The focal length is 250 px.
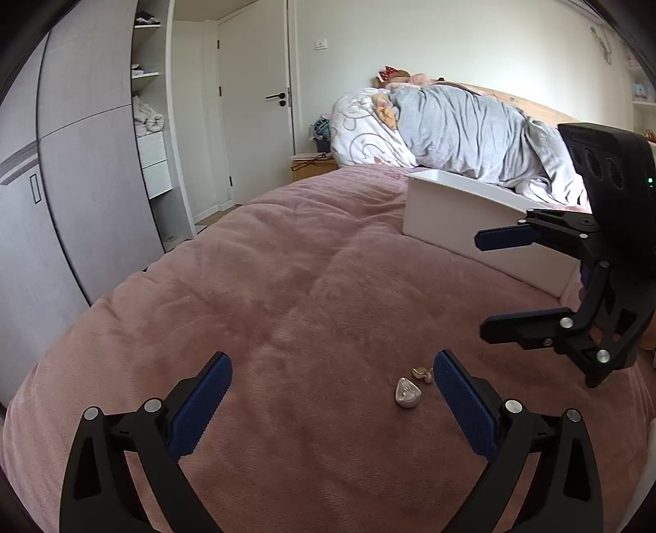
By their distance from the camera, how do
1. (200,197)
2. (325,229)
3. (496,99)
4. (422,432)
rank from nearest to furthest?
(422,432), (325,229), (496,99), (200,197)

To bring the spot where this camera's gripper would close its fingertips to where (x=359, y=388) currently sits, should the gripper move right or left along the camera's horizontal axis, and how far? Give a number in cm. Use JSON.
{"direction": "right", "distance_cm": 2.1}

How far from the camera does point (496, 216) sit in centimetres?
27.6

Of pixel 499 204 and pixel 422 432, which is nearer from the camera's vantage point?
pixel 422 432

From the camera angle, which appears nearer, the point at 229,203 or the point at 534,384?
the point at 534,384

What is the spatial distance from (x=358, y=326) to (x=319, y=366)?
0.183 feet

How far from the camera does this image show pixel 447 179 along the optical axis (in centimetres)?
43.4

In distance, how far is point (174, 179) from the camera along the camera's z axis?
126.2cm

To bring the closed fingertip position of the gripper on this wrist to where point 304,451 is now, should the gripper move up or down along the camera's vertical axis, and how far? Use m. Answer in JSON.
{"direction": "down", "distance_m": 0.069}

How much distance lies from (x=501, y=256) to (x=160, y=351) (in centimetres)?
42.1

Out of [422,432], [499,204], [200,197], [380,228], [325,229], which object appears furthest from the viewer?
[200,197]

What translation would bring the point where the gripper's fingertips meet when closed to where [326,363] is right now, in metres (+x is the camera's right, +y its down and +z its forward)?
(-0.003, 0.028, 0.060)

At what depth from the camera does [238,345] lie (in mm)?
202

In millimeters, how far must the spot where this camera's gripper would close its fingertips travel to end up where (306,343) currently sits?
81

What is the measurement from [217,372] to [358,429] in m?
0.100

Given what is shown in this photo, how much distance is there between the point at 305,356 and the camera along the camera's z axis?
0.640ft

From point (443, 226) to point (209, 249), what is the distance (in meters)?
0.333

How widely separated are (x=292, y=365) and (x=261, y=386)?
3.0cm

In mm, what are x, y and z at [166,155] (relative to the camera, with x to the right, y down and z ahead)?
(-1018, -788, 1167)

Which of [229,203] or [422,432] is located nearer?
[422,432]

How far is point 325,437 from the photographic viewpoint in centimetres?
13.9

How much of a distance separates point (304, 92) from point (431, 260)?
1859 mm

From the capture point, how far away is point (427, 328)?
221 millimetres

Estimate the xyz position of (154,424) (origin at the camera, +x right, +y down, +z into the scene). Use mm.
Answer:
(-54, 44, 54)

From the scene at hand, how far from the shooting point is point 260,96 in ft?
5.211

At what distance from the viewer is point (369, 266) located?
0.968ft

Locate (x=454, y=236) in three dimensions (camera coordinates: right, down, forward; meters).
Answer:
(0.182, -0.068, 0.336)
